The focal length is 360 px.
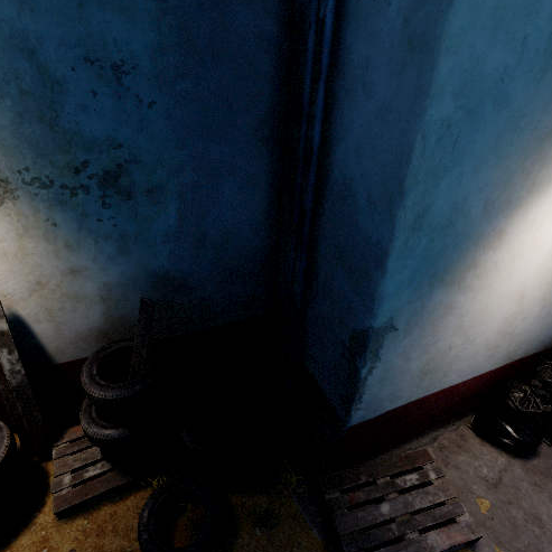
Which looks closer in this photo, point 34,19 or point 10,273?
point 34,19

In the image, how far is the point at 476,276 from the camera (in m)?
2.73

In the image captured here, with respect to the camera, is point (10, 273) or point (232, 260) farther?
point (232, 260)

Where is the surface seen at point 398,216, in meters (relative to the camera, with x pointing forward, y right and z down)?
(2.08, 0.71, -0.35)

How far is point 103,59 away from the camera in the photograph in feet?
7.82

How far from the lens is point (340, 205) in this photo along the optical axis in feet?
8.54

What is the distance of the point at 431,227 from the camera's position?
7.30 feet

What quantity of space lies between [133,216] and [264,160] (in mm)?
1264

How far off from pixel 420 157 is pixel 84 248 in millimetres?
2690

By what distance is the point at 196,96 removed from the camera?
8.98ft

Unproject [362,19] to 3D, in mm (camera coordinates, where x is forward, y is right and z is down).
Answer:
(2021, 500, -1491)

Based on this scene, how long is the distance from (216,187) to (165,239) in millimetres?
673

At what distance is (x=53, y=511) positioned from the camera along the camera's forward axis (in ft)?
10.3

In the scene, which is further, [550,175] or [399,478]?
[399,478]

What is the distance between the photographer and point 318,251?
3053 millimetres

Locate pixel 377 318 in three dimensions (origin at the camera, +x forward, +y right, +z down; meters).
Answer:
(2.52, 0.71, 0.29)

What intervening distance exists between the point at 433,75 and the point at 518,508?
395 centimetres

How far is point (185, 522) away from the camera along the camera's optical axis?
3118 mm

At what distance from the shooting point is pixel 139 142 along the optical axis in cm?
276

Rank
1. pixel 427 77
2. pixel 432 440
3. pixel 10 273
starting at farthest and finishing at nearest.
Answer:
pixel 432 440 > pixel 10 273 > pixel 427 77

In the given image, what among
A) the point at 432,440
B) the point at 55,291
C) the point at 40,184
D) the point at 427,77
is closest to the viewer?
the point at 427,77

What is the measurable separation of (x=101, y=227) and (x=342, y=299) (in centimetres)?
209

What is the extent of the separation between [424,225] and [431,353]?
4.61 feet
